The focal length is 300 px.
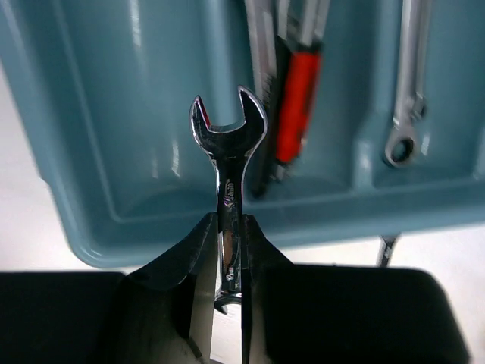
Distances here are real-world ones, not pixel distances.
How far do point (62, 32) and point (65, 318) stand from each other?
0.247m

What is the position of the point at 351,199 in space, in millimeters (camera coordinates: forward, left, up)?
(273, -103, -11)

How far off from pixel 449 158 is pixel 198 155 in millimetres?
258

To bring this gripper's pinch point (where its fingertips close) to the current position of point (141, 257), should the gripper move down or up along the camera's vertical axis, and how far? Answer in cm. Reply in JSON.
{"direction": "down", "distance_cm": 4.1}

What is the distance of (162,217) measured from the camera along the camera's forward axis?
271 millimetres

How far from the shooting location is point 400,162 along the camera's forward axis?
30.9 cm

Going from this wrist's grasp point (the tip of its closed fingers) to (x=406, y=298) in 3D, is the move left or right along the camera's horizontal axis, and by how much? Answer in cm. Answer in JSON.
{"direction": "right", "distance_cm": 2.4}

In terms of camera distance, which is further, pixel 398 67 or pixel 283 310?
pixel 398 67

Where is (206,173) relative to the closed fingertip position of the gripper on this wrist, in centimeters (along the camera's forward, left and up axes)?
(15.2, 2.9, 3.0)

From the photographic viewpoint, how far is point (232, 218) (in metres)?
0.137

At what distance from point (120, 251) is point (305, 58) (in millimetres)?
213

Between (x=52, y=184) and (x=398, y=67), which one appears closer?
(x=52, y=184)

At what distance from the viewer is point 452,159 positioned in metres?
0.299

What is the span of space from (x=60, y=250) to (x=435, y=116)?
1.399 feet

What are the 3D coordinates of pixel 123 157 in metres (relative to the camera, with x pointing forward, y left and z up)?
(0.284, 0.112, 0.028)

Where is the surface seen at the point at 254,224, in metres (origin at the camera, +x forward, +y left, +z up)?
(0.125, -0.007, -0.016)

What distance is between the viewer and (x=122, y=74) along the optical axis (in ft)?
0.866

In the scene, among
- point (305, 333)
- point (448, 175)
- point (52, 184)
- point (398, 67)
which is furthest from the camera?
point (448, 175)

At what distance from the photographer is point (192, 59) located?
0.854 feet

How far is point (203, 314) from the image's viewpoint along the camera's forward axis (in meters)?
0.091

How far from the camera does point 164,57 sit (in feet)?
0.856

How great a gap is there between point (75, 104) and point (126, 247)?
11.7 centimetres

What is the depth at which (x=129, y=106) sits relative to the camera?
274 millimetres

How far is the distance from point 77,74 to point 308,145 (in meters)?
0.213

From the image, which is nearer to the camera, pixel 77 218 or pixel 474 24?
pixel 77 218

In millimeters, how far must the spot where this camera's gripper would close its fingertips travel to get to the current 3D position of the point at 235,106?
103

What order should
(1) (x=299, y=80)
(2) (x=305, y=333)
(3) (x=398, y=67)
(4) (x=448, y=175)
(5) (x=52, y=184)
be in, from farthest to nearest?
(4) (x=448, y=175) > (3) (x=398, y=67) > (1) (x=299, y=80) > (5) (x=52, y=184) > (2) (x=305, y=333)
